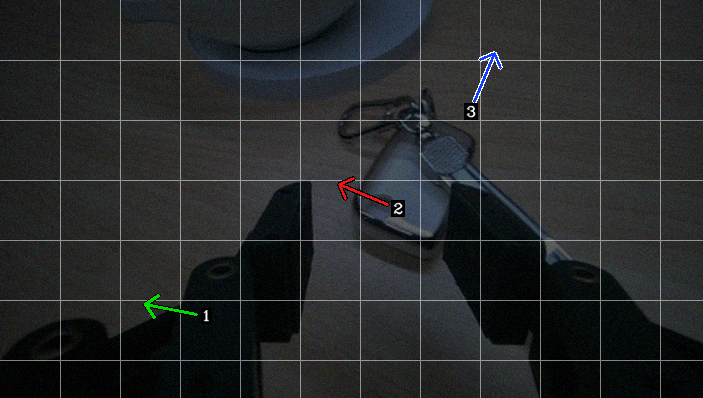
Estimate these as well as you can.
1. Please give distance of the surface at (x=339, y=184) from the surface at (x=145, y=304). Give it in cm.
9.8 cm
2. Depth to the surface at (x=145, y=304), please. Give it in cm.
15.0 cm
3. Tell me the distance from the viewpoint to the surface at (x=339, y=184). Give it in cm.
17.3 cm
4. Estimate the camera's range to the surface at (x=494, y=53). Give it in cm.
21.6 cm
